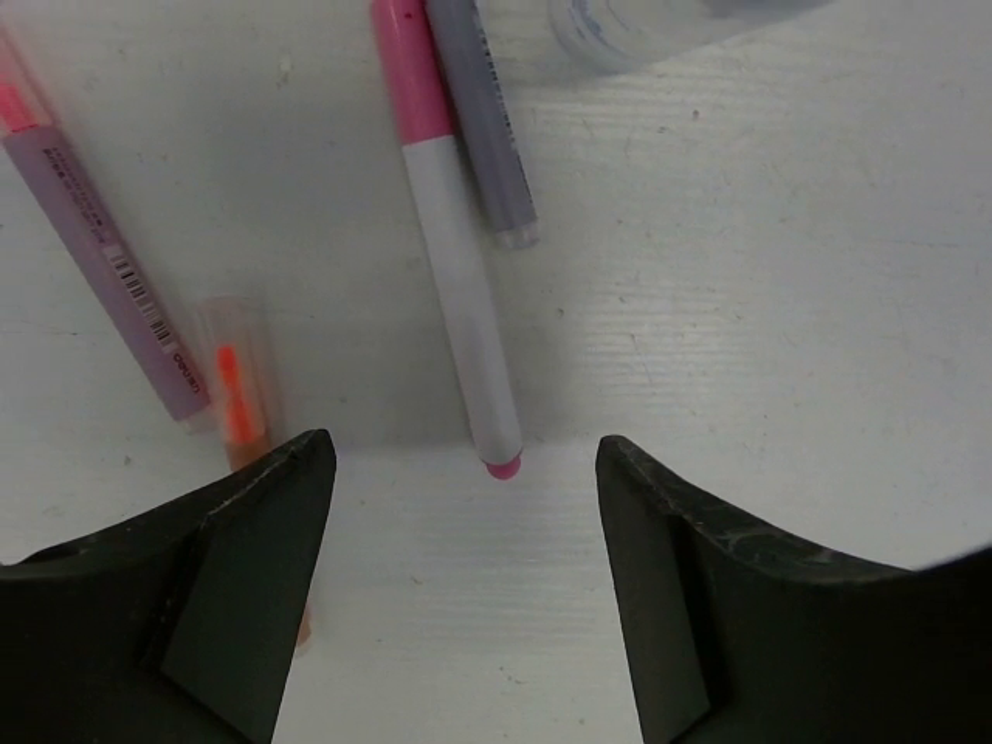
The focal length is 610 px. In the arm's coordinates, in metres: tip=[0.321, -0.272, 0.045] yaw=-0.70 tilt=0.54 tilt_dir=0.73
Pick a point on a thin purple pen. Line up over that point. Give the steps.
Thin purple pen: pixel (39, 151)
Spot straight below the gripper: (458, 406)
Gap right in the picture ≈ -0.094 m
Gap up in the picture ≈ 0.068 m
Picture right, in the arm's axes = (cos(yaw), sin(yaw)) = (cos(-0.70), sin(-0.70)) = (0.765, -0.644)
Picture up, in the arm's axes = (-sin(yaw), cos(yaw)) = (0.644, 0.765)
Move = gap right × picture right + gap up × picture up = -0.094 × (0.765, -0.644) + 0.068 × (0.644, 0.765) = (-0.028, 0.113) m
New position = tip + move = (0.321, -0.272) + (-0.028, 0.113) = (0.293, -0.159) m
Length of the move = √((-0.028)² + 0.113²) = 0.116 m
Already lined up (within 0.02 m)? 0.116 ≥ 0.02, so no
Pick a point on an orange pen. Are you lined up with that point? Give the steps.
Orange pen: pixel (239, 386)
Spot straight below the gripper: (458, 406)
Gap right in the picture ≈ -0.058 m
Gap up in the picture ≈ 0.009 m
Picture right, in the arm's axes = (cos(yaw), sin(yaw)) = (cos(-0.70), sin(-0.70)) = (0.765, -0.644)
Picture up, in the arm's axes = (-sin(yaw), cos(yaw)) = (0.644, 0.765)
Move = gap right × picture right + gap up × picture up = -0.058 × (0.765, -0.644) + 0.009 × (0.644, 0.765) = (-0.039, 0.044) m
New position = tip + move = (0.321, -0.272) + (-0.039, 0.044) = (0.282, -0.228) m
Length of the move = √((-0.039)² + 0.044²) = 0.059 m
Lined up (within 0.02 m)? 0.059 ≥ 0.02, so no
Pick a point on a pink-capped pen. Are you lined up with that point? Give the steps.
Pink-capped pen: pixel (425, 123)
Spot straight below the gripper: (458, 406)
Gap right in the picture ≈ -0.006 m
Gap up in the picture ≈ 0.074 m
Picture right, in the arm's axes = (cos(yaw), sin(yaw)) = (cos(-0.70), sin(-0.70)) = (0.765, -0.644)
Picture up, in the arm's axes = (-sin(yaw), cos(yaw)) = (0.644, 0.765)
Move = gap right × picture right + gap up × picture up = -0.006 × (0.765, -0.644) + 0.074 × (0.644, 0.765) = (0.043, 0.060) m
New position = tip + move = (0.321, -0.272) + (0.043, 0.060) = (0.364, -0.212) m
Length of the move = √(0.043² + 0.060²) = 0.074 m
Lined up (within 0.02 m)? 0.074 ≥ 0.02, so no
